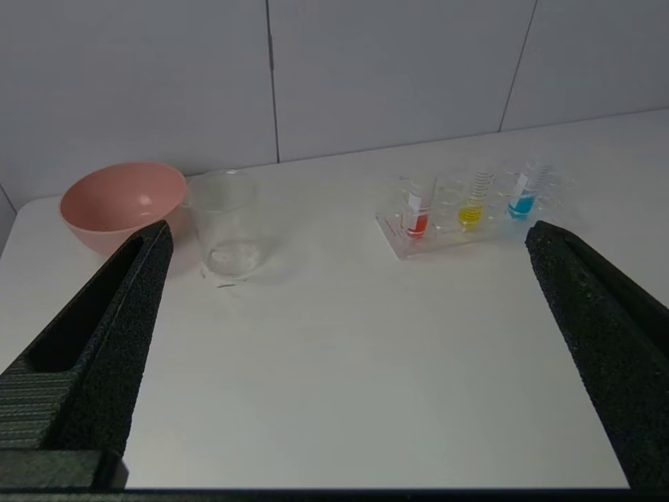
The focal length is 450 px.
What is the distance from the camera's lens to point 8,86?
0.533m

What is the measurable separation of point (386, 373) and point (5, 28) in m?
0.569

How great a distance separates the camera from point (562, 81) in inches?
30.14

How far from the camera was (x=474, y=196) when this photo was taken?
1.839ft

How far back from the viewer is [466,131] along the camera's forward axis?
78.5 cm

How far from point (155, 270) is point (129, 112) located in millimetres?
580

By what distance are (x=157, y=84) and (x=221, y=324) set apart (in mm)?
339

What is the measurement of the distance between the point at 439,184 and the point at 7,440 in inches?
24.36

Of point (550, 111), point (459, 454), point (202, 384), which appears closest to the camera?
point (459, 454)

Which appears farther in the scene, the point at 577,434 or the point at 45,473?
the point at 577,434

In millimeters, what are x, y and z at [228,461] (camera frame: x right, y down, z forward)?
(-90, 178, 378)

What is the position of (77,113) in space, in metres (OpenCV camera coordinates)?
(-0.342, -0.183, 0.580)

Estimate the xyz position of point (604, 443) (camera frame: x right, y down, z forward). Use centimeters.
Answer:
(23.5, 16.7, 40.0)

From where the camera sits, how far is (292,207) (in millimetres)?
616

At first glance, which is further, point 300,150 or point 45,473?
point 300,150

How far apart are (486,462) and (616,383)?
13.46 inches

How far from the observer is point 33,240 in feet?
1.850

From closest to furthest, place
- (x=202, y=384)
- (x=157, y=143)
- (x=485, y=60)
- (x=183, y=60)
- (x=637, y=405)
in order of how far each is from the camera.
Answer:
1. (x=637, y=405)
2. (x=202, y=384)
3. (x=183, y=60)
4. (x=157, y=143)
5. (x=485, y=60)

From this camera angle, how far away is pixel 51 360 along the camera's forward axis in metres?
0.075

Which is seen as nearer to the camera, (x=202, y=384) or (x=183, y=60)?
(x=202, y=384)

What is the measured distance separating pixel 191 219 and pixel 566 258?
545mm

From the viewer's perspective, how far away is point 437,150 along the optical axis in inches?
28.20

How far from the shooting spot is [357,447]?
15.34 inches
